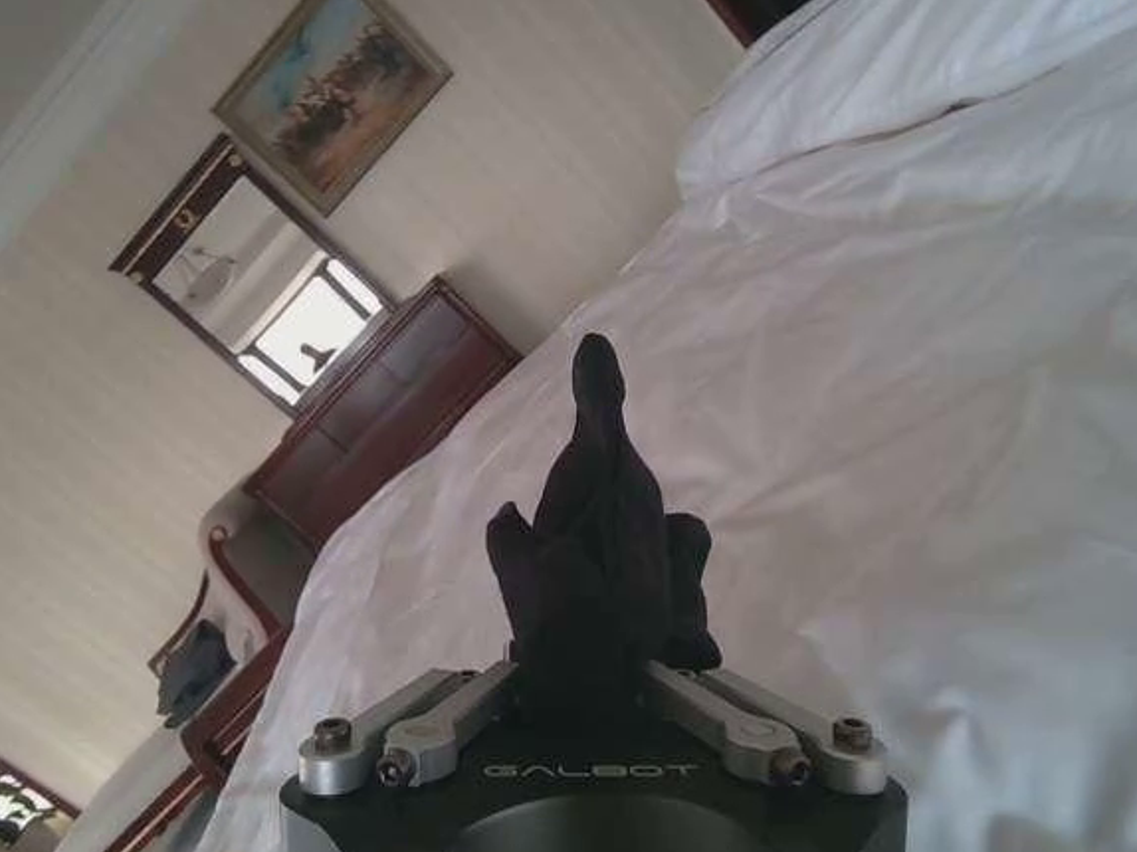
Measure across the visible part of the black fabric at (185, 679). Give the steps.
Actual size ≈ 41.1 cm
Edge pixels: (157, 710), (222, 639)
Size in the image = √((222 − 157)² + (710 − 639)²) = 96 px
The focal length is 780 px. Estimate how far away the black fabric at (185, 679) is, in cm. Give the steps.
Distance from the camera = focal length × actual size ÷ size in the image = 780 × 41.1 ÷ 96 = 333.9 cm
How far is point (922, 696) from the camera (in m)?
0.281
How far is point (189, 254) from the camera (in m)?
3.259
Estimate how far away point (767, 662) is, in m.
0.370
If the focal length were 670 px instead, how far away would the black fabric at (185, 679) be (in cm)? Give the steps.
Distance from the camera = focal length × actual size ÷ size in the image = 670 × 41.1 ÷ 96 = 286.8 cm
